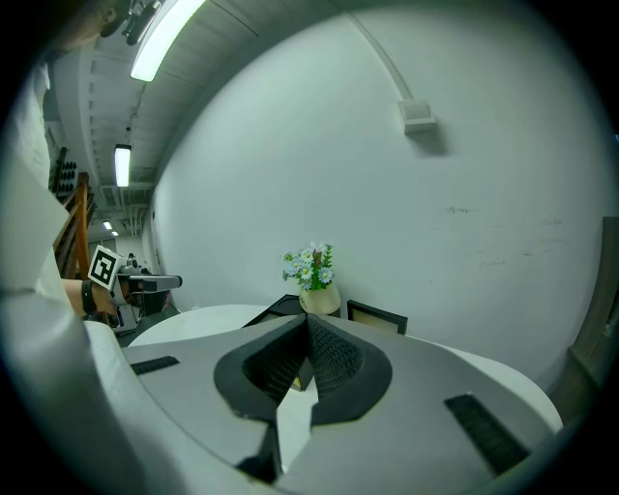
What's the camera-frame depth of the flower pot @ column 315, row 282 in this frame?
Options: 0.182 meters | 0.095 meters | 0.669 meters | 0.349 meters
0.349 meters
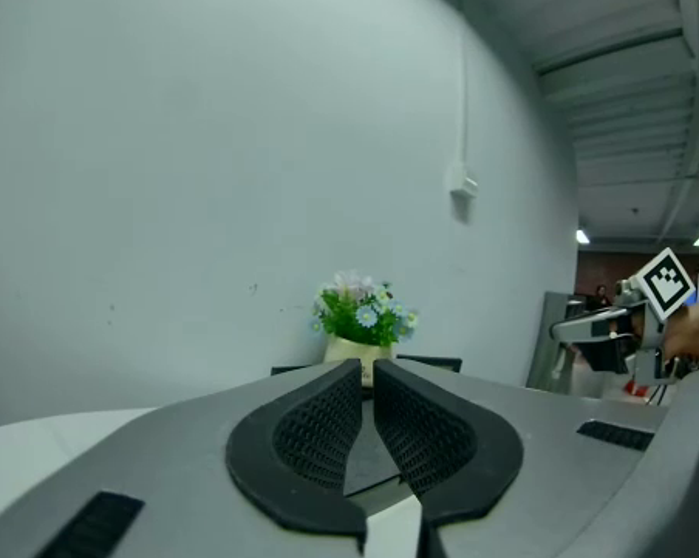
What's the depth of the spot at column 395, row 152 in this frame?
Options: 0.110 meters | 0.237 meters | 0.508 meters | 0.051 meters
0.508 meters
